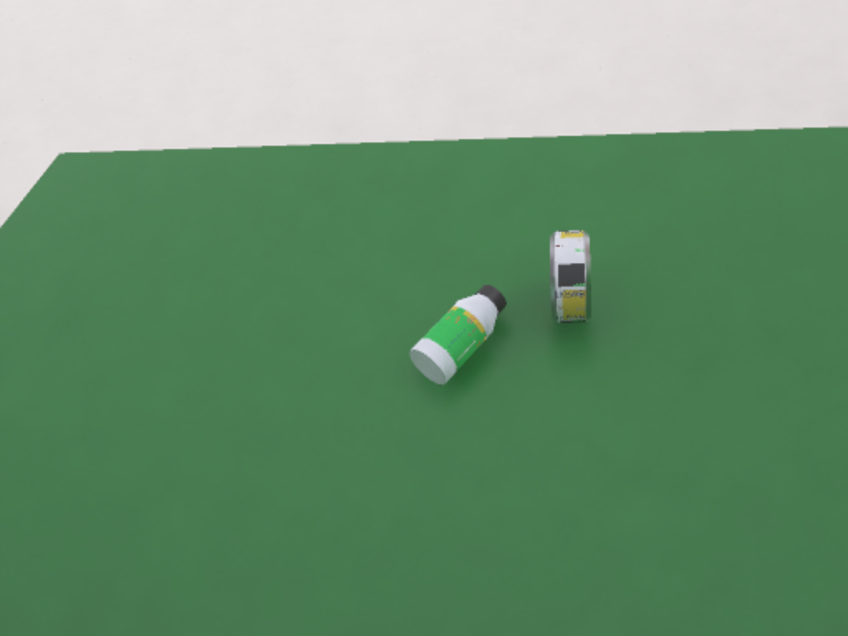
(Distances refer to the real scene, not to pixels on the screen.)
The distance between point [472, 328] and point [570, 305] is 9 cm.
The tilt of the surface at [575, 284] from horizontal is 51°.
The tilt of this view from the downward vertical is 41°.
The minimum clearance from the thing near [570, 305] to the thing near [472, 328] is 4 cm.
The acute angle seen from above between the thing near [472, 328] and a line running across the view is 49°.
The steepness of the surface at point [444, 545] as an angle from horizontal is 0°.
